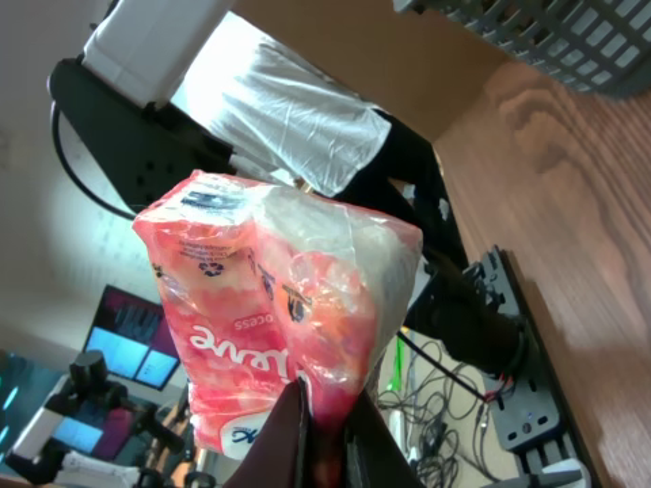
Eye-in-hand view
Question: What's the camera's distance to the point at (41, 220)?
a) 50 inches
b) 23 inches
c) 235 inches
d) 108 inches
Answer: d)

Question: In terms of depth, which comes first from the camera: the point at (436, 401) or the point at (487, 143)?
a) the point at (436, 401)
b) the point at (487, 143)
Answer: a)

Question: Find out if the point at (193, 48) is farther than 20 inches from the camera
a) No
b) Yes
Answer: a)

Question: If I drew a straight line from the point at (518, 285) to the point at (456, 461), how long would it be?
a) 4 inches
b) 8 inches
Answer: b)

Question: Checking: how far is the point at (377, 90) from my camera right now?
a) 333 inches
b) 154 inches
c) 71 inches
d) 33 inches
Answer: d)

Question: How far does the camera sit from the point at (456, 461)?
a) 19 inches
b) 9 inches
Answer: a)

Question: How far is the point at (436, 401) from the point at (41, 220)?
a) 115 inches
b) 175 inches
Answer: a)

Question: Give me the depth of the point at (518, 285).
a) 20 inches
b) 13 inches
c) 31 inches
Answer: a)

